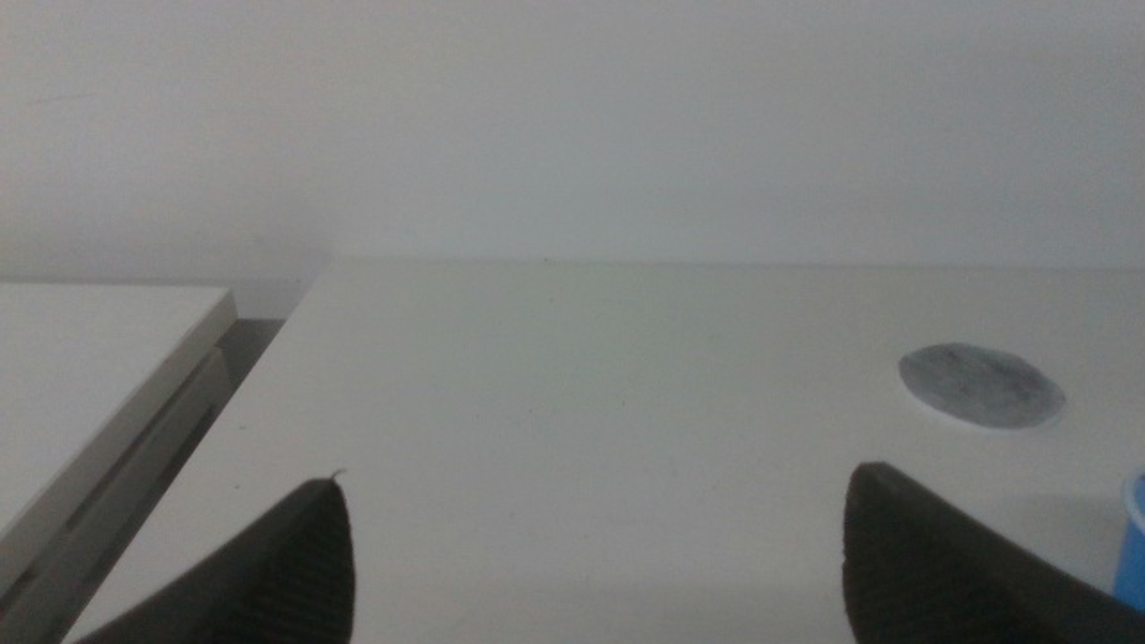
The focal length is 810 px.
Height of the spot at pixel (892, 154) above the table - 8 centimetres
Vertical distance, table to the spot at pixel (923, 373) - 0 centimetres
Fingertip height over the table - 18 centimetres
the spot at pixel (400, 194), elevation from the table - 5 centimetres
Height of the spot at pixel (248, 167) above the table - 7 centimetres
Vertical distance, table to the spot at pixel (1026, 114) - 11 centimetres
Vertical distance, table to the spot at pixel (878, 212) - 4 centimetres
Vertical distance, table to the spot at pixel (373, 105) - 12 centimetres
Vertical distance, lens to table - 26 centimetres
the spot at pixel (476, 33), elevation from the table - 17 centimetres
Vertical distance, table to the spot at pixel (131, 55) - 15 centimetres
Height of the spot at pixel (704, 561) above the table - 0 centimetres
